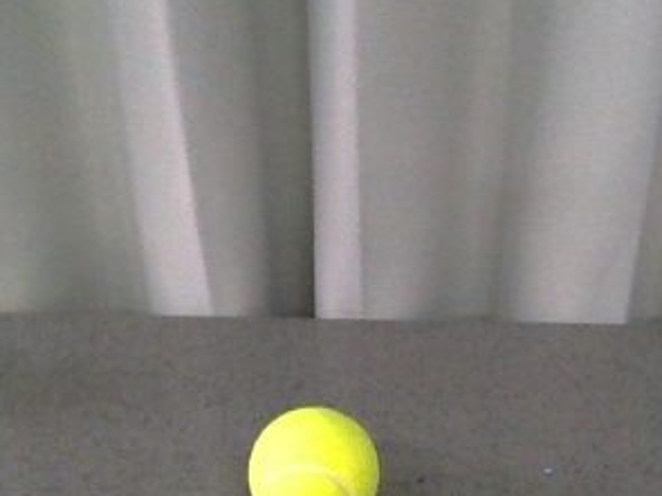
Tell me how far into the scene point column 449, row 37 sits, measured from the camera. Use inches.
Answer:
That's 22.9 inches.
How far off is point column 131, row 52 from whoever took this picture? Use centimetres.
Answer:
The camera is 58.0 centimetres from point column 131, row 52.
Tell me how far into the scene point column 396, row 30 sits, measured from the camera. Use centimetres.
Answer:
Roughly 56.6 centimetres from the viewpoint.
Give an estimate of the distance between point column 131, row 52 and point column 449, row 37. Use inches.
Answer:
Somewhere around 7.9 inches.
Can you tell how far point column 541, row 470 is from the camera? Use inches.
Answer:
Maybe 19.9 inches.
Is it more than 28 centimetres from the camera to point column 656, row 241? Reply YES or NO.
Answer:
YES
